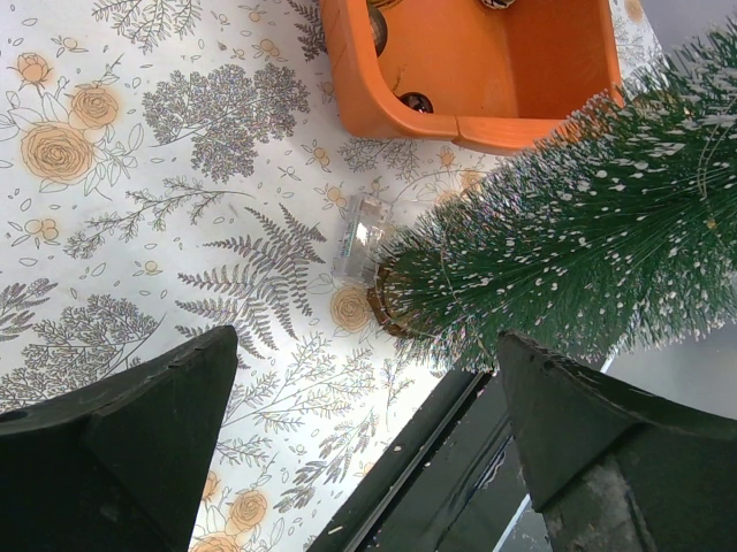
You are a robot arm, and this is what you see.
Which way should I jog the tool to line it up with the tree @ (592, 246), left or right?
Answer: right
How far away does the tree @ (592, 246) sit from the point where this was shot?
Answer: 17.4cm
